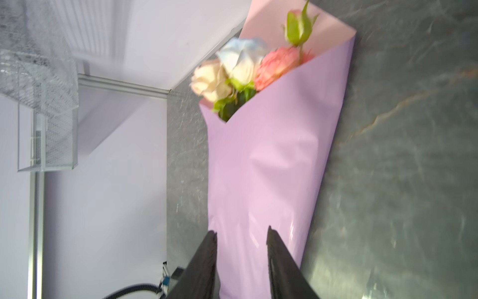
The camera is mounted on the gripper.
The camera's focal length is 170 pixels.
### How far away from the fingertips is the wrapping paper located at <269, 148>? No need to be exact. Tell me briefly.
It's 116 millimeters.

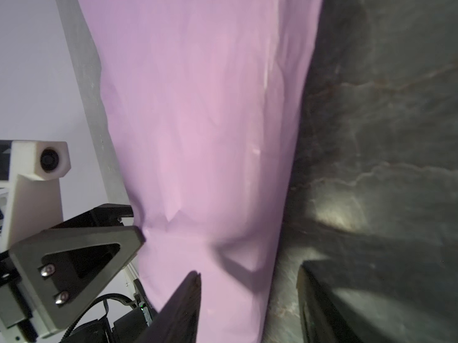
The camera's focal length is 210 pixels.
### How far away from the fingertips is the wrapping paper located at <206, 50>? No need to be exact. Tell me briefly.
It's 88 millimeters.

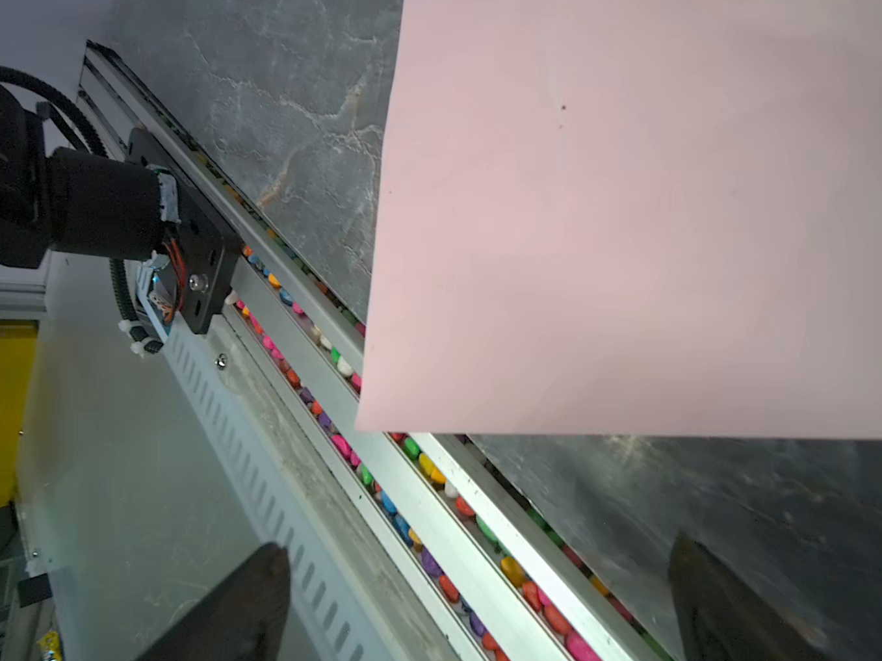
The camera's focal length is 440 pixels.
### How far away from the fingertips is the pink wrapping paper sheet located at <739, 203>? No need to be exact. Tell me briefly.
It's 107 millimeters.

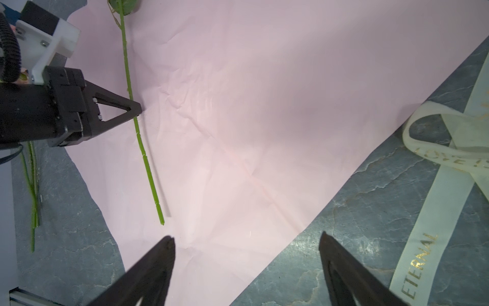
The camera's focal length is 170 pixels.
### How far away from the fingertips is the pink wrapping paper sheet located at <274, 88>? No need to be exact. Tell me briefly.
It's 168 millimeters.

